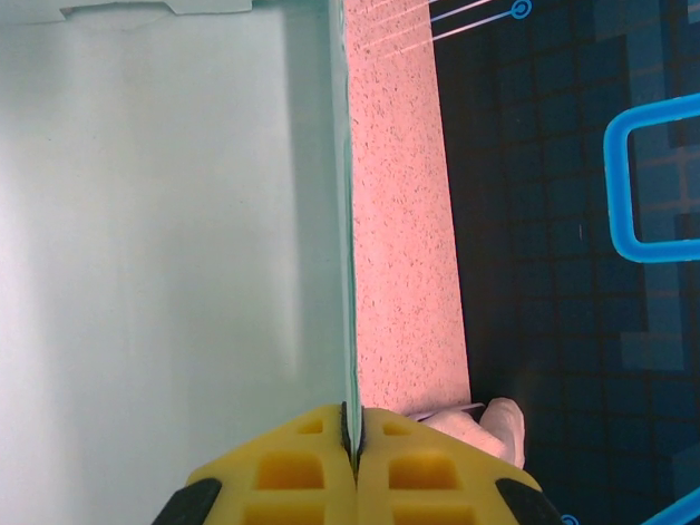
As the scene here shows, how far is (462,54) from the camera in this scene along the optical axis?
0.429 m

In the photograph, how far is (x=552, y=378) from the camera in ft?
1.388

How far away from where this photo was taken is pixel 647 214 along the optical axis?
1.213ft

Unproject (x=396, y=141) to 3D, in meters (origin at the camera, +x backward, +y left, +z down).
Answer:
(-0.349, -0.037, -0.097)

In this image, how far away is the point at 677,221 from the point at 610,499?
267 millimetres

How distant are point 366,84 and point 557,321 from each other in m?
0.281

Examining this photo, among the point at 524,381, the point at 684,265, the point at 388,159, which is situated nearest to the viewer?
the point at 388,159

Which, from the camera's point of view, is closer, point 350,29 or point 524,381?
point 350,29

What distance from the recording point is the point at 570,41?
1.257ft

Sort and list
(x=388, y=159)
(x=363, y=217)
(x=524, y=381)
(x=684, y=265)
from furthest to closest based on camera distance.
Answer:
1. (x=524, y=381)
2. (x=684, y=265)
3. (x=388, y=159)
4. (x=363, y=217)

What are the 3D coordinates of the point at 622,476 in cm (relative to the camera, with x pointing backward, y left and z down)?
(-40.2, -25.5, 20.1)

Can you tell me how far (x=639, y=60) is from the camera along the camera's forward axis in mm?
361

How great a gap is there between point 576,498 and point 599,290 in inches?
8.30

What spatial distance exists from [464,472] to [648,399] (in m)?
0.417

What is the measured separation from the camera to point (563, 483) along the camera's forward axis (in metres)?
0.428

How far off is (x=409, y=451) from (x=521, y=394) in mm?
417

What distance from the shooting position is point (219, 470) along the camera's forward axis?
0.064 meters

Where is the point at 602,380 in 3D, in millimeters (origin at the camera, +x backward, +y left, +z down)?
(-401, -235, 110)

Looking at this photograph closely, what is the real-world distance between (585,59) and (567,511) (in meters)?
0.430

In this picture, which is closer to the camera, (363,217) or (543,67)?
(363,217)

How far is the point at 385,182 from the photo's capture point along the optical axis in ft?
1.071

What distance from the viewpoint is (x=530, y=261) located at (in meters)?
0.420

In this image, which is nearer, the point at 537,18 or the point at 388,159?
the point at 388,159
